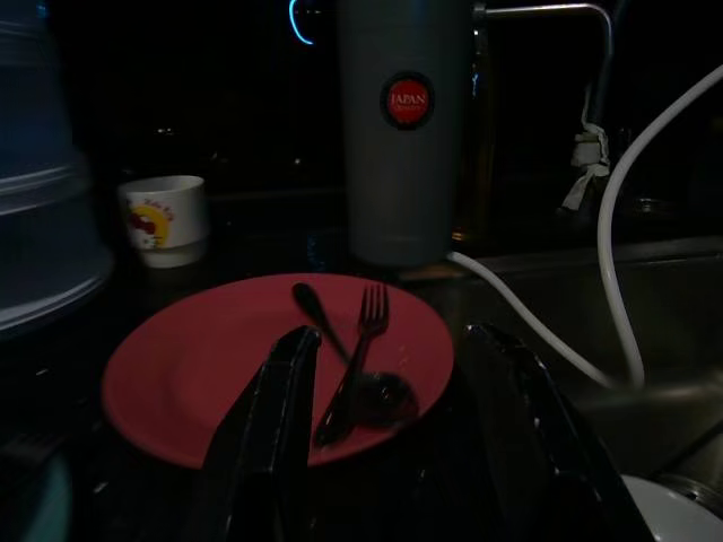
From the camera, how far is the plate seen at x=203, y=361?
Roughly 31.0 cm.
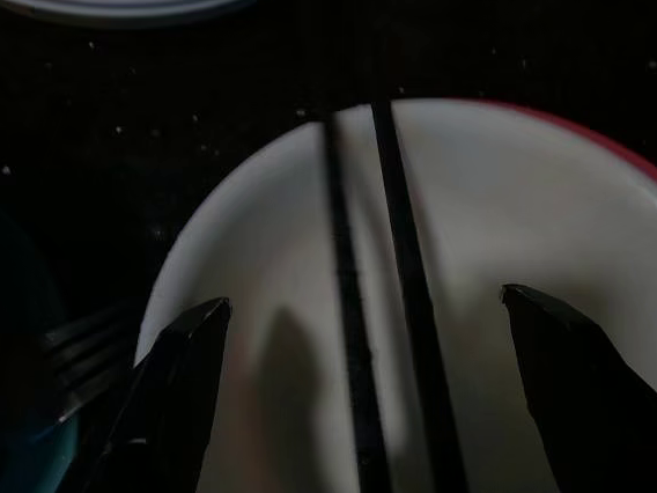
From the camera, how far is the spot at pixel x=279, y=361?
Roughly 12.8 cm.
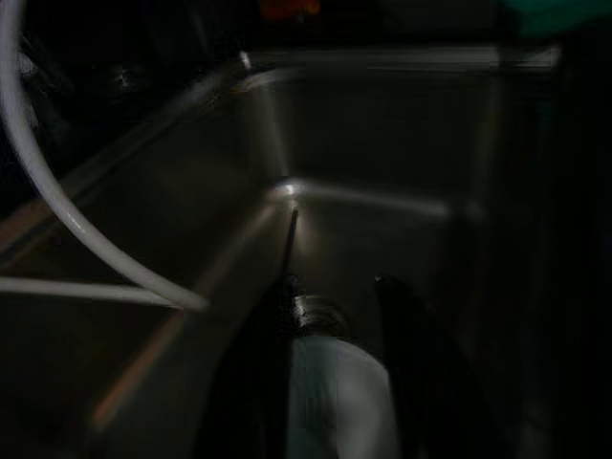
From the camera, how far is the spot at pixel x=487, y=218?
Roughly 46.3 cm.
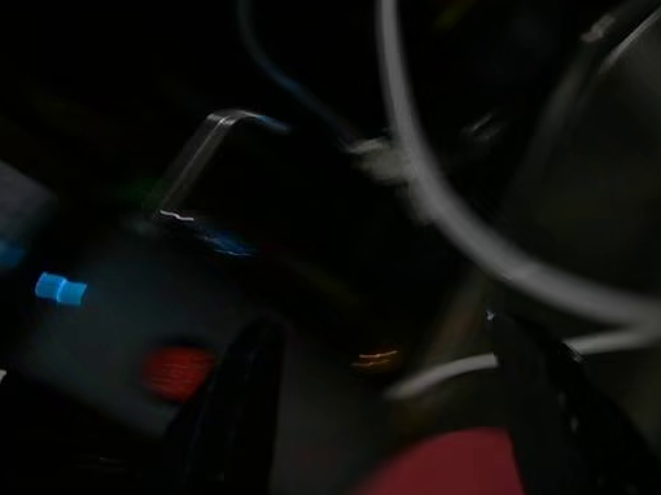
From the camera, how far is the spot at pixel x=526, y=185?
Roughly 48.3 cm.
